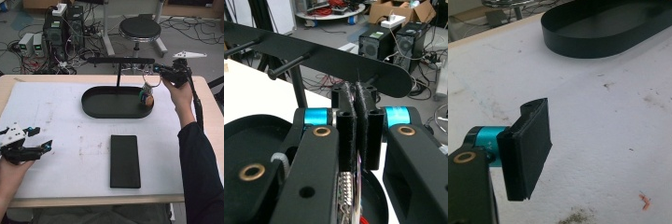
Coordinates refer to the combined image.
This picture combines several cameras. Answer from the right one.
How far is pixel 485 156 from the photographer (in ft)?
0.239

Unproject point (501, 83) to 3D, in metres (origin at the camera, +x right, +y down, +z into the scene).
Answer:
(-0.070, -0.035, 0.276)

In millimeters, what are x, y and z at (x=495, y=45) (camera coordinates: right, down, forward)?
(-101, -107, 360)

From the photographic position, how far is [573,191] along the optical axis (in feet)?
0.519

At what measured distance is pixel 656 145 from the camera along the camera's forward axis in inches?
6.83

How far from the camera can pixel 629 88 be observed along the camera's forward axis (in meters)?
0.233

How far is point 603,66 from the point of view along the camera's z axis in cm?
27.3

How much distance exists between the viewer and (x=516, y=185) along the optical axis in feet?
0.263

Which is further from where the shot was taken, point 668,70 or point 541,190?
point 668,70

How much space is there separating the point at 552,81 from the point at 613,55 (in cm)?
9.8

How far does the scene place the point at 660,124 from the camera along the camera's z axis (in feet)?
0.620

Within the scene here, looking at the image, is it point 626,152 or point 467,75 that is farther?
point 467,75

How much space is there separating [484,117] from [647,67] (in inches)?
7.85

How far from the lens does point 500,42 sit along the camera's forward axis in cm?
36.6

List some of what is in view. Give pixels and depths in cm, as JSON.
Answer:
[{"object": "tray", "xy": [594, 26], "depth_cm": 36.3}]

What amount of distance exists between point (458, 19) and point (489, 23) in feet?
0.958

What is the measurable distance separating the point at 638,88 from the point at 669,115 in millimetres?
51

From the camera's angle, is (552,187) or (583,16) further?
(583,16)
